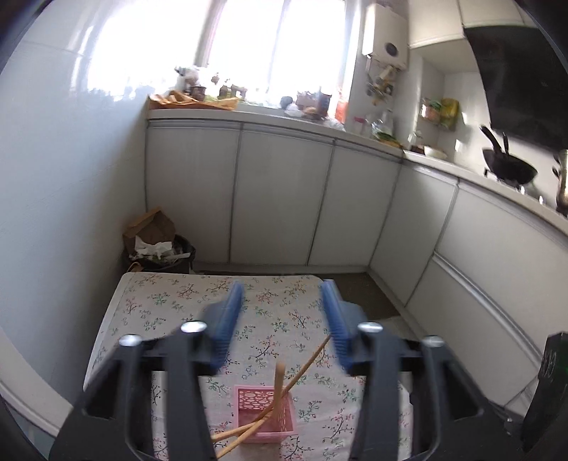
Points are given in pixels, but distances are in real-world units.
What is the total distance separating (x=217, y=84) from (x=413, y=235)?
4.682 feet

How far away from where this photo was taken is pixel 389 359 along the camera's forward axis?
0.061 meters

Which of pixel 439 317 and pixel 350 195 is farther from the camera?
pixel 350 195

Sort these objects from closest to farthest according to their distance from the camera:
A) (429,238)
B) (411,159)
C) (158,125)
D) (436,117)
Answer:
1. (158,125)
2. (429,238)
3. (411,159)
4. (436,117)

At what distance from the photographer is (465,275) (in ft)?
1.963

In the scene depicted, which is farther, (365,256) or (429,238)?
(365,256)

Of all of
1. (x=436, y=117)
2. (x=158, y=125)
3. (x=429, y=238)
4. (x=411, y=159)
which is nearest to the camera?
(x=158, y=125)

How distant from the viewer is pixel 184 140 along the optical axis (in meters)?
0.741

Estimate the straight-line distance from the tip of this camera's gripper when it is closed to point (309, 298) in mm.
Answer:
455

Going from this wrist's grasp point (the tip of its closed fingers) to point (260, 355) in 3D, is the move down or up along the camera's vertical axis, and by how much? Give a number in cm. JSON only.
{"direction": "down", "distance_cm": 20.8}

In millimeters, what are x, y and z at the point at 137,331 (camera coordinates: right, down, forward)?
(-303, 203, 343)

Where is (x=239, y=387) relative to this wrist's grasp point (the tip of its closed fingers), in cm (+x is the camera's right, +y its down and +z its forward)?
(-5.9, 16.9, 10.1)

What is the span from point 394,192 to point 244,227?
78.6cm

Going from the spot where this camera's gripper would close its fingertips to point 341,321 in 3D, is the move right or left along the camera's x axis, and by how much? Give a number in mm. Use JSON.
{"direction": "right", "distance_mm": 25}

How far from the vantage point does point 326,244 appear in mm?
1096

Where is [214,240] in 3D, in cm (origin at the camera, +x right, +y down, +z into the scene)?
(-31.2, 3.5, 95.3)

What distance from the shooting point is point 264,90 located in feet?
4.064

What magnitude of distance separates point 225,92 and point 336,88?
793 mm

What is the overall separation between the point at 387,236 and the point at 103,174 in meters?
1.257

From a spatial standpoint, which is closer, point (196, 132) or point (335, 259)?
point (196, 132)

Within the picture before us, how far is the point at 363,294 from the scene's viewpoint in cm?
110.1

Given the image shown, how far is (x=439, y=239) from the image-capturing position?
2.441 feet

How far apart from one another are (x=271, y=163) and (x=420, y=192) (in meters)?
0.685

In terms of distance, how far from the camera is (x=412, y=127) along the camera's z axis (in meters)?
1.150

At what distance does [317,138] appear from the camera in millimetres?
852

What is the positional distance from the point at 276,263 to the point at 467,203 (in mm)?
910

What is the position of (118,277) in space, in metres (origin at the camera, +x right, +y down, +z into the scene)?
(-0.561, 0.151, 0.573)
